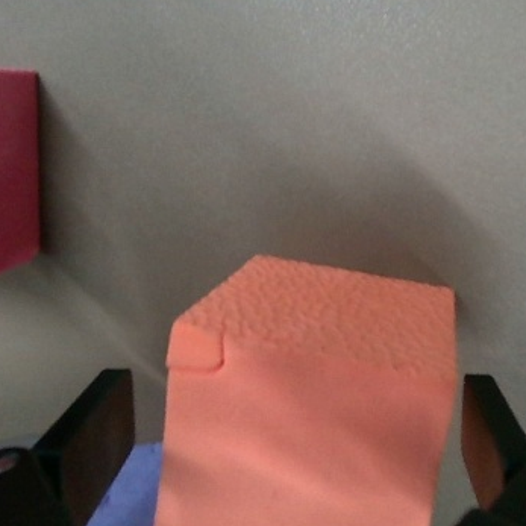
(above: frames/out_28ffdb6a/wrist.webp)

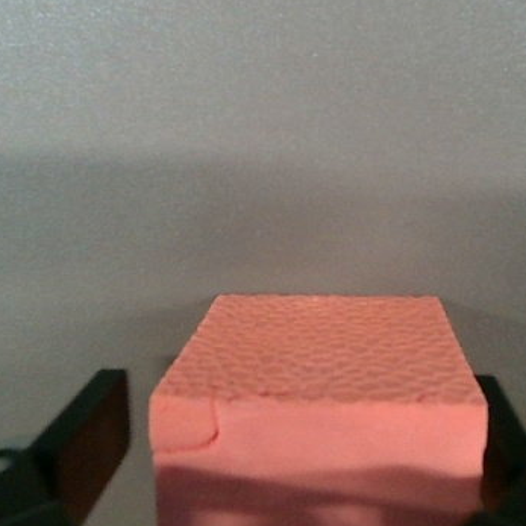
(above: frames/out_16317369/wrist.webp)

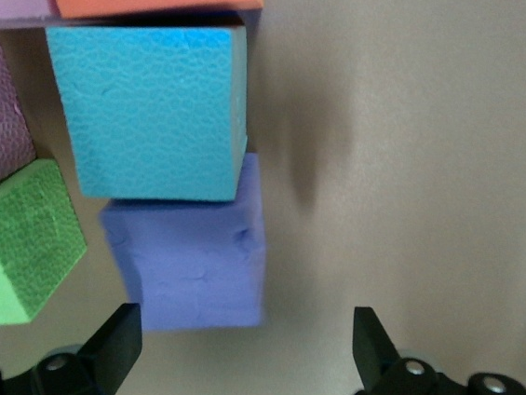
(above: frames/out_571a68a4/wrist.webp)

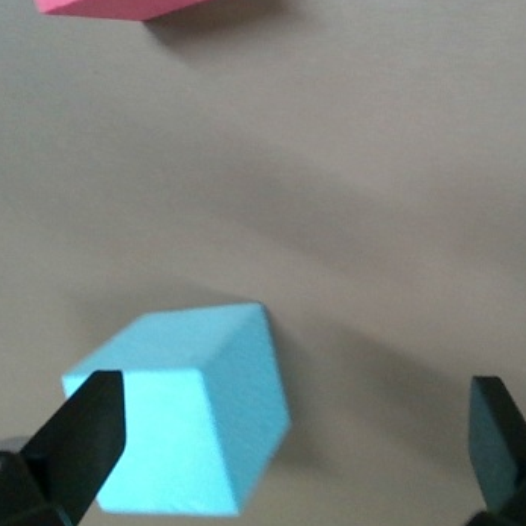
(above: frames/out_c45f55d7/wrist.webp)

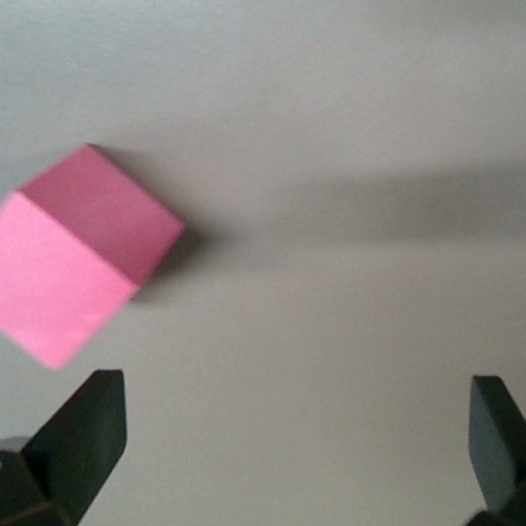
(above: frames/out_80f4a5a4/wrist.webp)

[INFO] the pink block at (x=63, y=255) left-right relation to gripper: left
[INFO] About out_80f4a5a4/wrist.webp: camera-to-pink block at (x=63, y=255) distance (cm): 22.8
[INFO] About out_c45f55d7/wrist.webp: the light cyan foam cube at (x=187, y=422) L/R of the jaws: left
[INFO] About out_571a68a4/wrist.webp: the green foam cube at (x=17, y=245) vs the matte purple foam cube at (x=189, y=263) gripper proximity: matte purple foam cube
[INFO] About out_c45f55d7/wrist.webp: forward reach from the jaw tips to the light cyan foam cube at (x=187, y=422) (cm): 4.5
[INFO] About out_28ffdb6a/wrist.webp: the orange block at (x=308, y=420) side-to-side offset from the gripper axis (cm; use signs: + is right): 0.5
